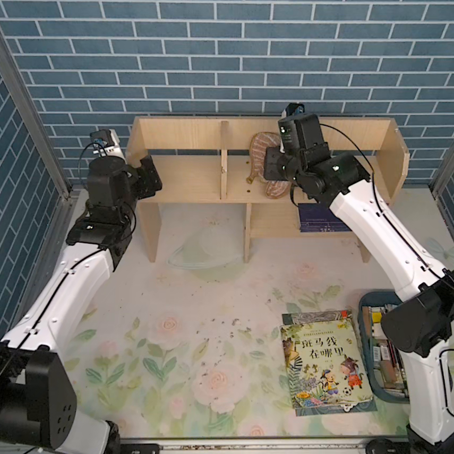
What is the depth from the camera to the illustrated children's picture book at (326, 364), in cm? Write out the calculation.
Physical size ≈ 17.8 cm
Opposite edges: (286, 371), (365, 358)
Apparent size = sqrt((365 - 286)^2 + (371 - 358)^2) = 80 px
Focal length ≈ 390 px
Depth = focal length * physical size / apparent size = 390 * 17.8 / 80 = 86.8 cm
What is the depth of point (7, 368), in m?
0.416
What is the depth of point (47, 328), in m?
0.459
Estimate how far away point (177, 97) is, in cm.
103.0
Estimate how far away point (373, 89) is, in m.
1.013
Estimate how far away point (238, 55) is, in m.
0.941
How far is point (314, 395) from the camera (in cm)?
83.0
